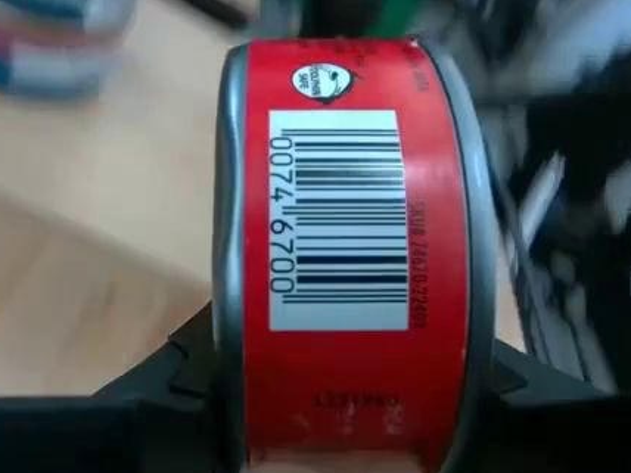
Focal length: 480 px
Prompt: Would you say the red-sided tin @ <354, 211> is wider than 20 mm?
Response: Yes

Prompt: Can u tell how long the red-sided tin @ <354, 211> is
Measure in millimetres. Use a full sentence.
Response: The longest measurement of the red-sided tin @ <354, 211> is around 63 mm.

